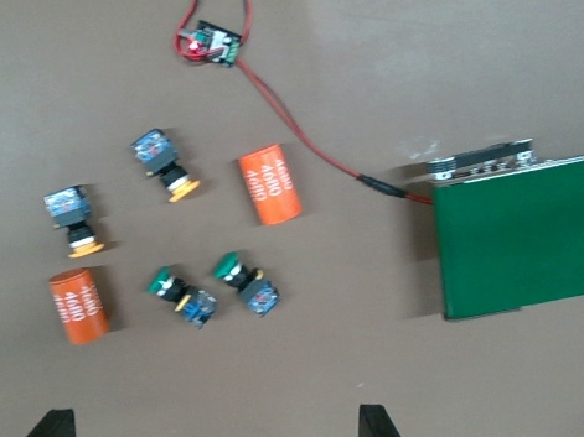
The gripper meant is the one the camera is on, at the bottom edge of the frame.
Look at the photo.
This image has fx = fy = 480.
In the end effector's frame, what displacement reaches the orange cylinder at (264,168)?

0.024m right, 0.104m up and 0.358m forward

